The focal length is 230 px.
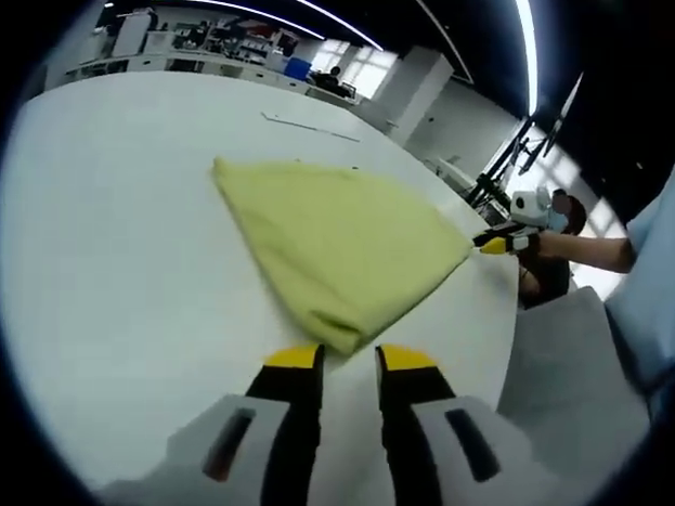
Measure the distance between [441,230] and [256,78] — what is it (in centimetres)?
231.7

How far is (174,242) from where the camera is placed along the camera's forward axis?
13.0 centimetres

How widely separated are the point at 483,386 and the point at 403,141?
4728mm

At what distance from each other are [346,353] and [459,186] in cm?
245.2

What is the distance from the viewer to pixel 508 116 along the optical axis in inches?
116.82

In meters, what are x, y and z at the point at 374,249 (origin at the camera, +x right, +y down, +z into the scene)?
(0.035, -0.003, 0.218)

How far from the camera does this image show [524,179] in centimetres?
302.9

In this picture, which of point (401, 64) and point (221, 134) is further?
point (401, 64)

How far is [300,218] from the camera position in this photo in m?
0.199

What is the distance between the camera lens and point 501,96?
2.797m

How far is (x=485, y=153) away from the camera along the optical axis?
3.517 meters

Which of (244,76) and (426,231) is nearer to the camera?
(426,231)

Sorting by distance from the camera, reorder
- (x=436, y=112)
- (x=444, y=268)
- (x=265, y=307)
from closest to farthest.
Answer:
(x=265, y=307) < (x=444, y=268) < (x=436, y=112)

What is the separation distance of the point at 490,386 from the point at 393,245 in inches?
7.31

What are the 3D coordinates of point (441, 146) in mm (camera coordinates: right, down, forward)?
(2178, -2249, 4093)

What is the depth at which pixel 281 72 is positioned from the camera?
1954 mm

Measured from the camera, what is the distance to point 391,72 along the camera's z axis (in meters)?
3.992

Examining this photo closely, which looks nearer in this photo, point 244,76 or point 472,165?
point 244,76

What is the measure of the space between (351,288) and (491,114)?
5.175 meters

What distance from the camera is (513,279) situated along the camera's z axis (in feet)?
1.410

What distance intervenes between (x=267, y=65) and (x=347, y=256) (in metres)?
3.077

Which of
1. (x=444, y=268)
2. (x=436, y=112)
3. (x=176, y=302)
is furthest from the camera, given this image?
(x=436, y=112)

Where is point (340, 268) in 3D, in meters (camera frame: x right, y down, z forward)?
(0.003, 0.012, 0.177)
